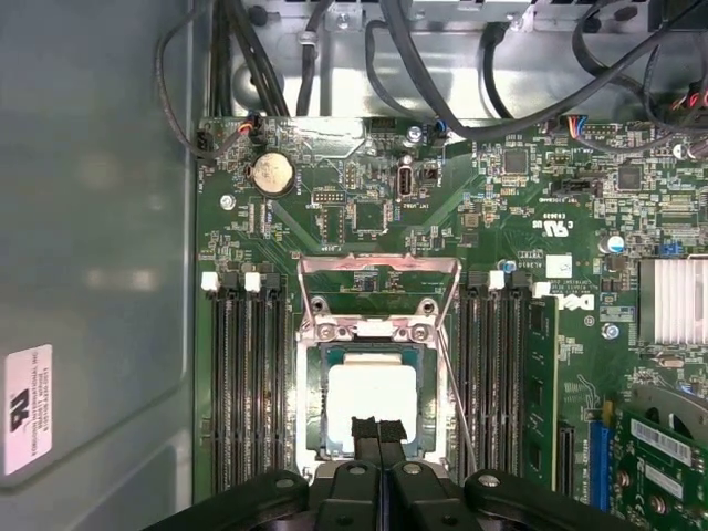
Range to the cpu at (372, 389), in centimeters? 22 cm
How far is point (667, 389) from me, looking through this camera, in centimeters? 18 cm
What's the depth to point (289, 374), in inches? 9 in
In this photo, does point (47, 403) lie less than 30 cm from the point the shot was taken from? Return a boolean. True
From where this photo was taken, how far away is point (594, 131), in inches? 9 in
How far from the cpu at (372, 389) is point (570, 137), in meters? 0.16 m
